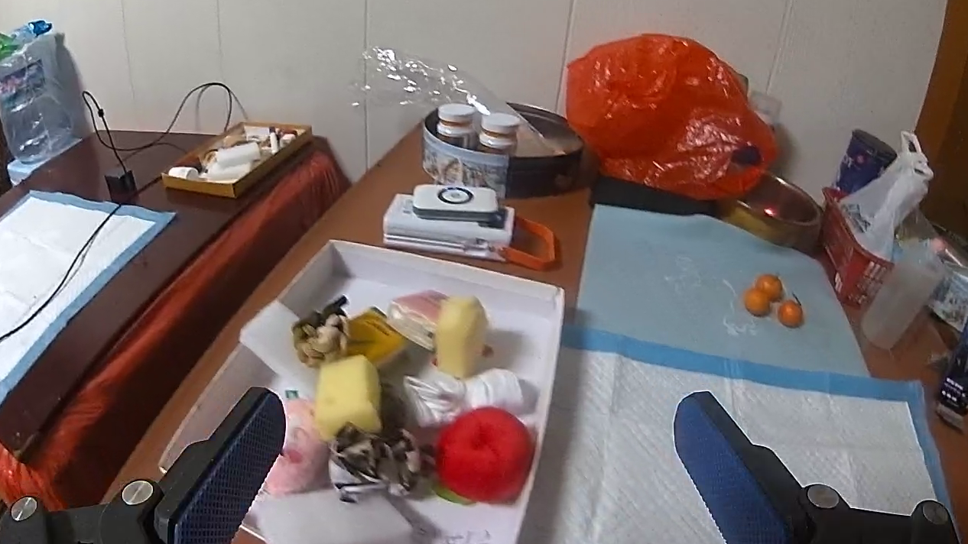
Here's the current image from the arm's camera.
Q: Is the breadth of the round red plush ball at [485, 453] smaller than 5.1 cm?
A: No
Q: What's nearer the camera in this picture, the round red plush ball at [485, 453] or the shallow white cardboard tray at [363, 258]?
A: round red plush ball
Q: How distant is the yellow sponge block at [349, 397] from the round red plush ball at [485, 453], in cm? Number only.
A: 9.8
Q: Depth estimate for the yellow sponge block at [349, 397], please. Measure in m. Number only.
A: 0.302
